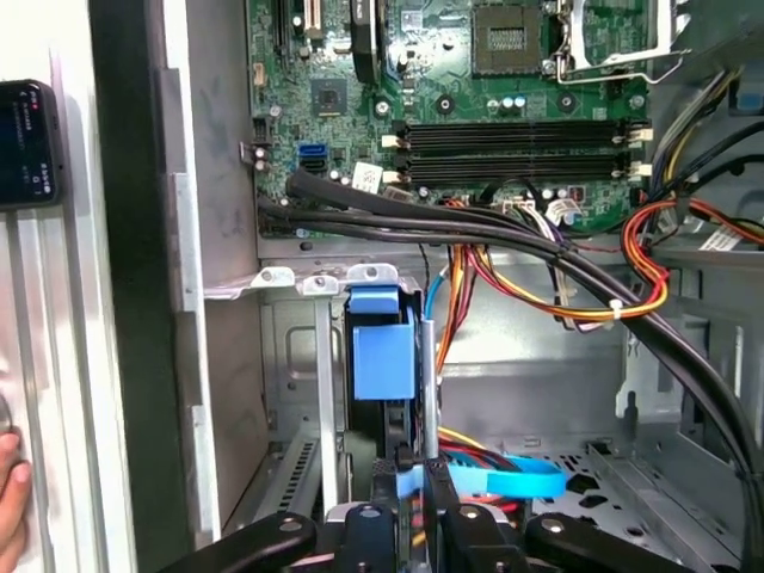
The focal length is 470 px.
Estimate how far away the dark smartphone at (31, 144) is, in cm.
29.6
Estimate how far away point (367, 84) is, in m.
0.291
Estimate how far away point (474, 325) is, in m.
0.324
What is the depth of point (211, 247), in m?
0.235
